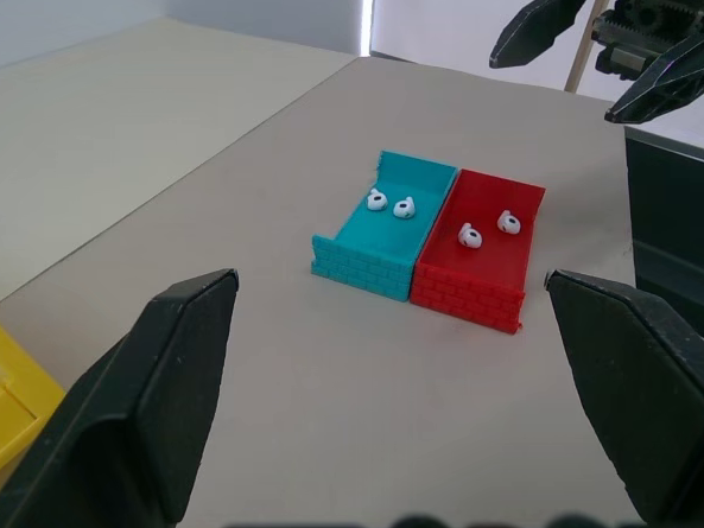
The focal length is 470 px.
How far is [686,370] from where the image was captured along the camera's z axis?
6.4 centimetres

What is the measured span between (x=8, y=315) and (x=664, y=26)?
40.0 centimetres

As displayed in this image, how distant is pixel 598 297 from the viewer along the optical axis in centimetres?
8.5

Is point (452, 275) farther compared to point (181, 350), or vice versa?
point (452, 275)

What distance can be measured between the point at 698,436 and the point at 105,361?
8.2 cm

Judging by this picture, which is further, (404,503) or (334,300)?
(334,300)

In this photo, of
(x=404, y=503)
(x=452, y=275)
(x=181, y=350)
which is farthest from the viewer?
(x=452, y=275)

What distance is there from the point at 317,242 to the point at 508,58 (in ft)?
0.511

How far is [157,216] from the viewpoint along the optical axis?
37.3 cm

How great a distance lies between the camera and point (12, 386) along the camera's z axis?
19.4cm

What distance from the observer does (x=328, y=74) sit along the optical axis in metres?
0.668

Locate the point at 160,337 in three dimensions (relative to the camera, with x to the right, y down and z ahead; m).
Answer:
(-0.028, 0.011, 0.068)

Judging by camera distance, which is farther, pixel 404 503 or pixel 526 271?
pixel 526 271

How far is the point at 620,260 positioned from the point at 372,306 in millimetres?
202

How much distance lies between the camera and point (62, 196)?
0.389 metres

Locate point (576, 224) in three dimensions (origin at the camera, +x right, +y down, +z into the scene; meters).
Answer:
(0.189, -0.033, 0.392)

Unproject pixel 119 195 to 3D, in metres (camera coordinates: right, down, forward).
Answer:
(-0.198, -0.059, 0.394)

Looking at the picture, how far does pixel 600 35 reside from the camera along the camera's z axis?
0.259 meters

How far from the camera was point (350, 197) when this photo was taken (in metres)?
0.407

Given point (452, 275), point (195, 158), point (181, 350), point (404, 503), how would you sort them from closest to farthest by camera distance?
point (181, 350) → point (404, 503) → point (452, 275) → point (195, 158)

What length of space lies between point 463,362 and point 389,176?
0.674 feet

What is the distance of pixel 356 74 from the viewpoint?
675 mm

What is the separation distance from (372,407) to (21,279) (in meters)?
0.246
